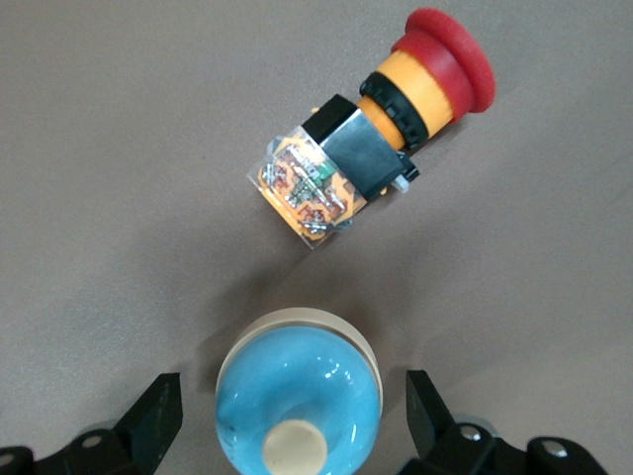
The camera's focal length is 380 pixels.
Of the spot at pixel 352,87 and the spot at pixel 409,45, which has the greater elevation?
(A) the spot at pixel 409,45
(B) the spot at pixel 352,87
A
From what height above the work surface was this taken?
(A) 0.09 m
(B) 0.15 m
B
